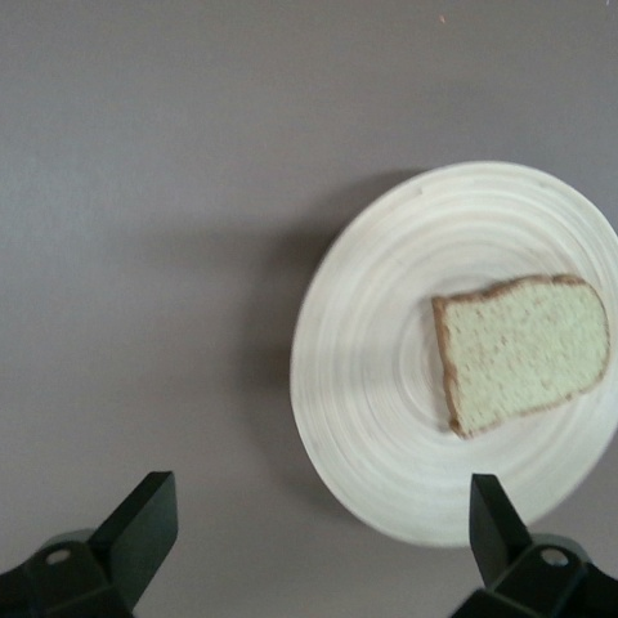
Q1. Estimate the distance between the camera and the plate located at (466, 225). (Unit: centimetres)
A1. About 38.1 centimetres.

Q2. How much should the hand move in the plane at right angles to the fingers to point right at the plate, in centimetres?
A2. Right 9.6 centimetres / up 11.0 centimetres.

Q3. The bread on the left side of the tool?
A3. Nope.

Q4. how far ahead along the gripper direction is the bread
(Unit: centimetres)
A4. About 24.5 centimetres.

